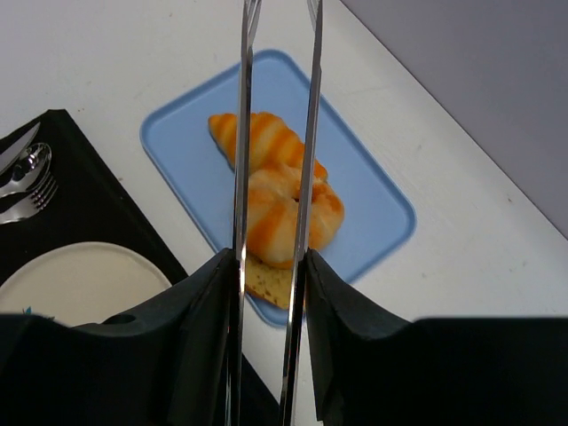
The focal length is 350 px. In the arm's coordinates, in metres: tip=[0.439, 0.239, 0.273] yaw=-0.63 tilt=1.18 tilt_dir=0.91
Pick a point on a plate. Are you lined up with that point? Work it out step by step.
Plate: pixel (82, 283)
Going straight down, the gripper lands at: (259, 294)
Error right in the picture ≈ -0.188 m
Error up in the picture ≈ 0.010 m
Picture right, in the arm's axes = (cos(yaw), sin(yaw)) = (cos(-0.63), sin(-0.63)) = (0.808, -0.589)
Picture up, in the arm's axes = (-sin(yaw), cos(yaw)) = (0.589, 0.808)
Move = error right × picture right + error up × picture up = -0.188 × (0.808, -0.589) + 0.010 × (0.589, 0.808) = (-0.146, 0.119) m
Goal = tip + move = (0.439, 0.239) + (-0.146, 0.119) = (0.293, 0.358) m
Length of the move = √((-0.146)² + 0.119²) = 0.188 m
Lined up (within 0.02 m)? 0.188 ≥ 0.02, so no
